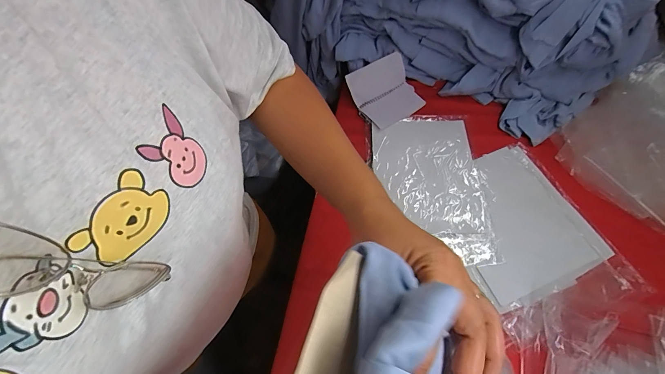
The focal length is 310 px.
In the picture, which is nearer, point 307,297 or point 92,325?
point 92,325

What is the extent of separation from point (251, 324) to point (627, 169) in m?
1.265

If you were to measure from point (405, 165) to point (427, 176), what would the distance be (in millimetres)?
50

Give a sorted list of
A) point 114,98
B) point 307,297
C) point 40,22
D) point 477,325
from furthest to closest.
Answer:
point 307,297
point 477,325
point 114,98
point 40,22

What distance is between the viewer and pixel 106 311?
0.205m

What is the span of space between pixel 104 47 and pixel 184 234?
133 mm

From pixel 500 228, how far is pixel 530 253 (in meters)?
0.064

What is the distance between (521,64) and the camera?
62.0 centimetres

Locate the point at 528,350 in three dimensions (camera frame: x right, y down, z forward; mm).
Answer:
(310, 258, 482)

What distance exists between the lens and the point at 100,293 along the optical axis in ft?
0.658

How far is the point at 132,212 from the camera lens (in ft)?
0.670

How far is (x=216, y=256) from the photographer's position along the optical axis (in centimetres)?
29.0

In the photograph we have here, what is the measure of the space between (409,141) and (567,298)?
396 millimetres

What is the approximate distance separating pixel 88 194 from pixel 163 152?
0.049 metres

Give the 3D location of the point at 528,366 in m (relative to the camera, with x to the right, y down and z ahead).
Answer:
(0.304, 0.278, 0.474)

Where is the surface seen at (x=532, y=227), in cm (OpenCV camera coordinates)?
(37.6, 7.7, 57.7)

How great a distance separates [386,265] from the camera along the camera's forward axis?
0.203 meters

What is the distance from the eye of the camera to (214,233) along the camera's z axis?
0.879ft

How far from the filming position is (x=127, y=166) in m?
0.191

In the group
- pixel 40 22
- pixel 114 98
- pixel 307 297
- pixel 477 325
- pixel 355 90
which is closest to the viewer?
pixel 40 22

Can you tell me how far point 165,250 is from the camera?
9.05 inches

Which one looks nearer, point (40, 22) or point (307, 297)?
point (40, 22)

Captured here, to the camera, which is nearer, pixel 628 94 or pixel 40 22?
pixel 40 22
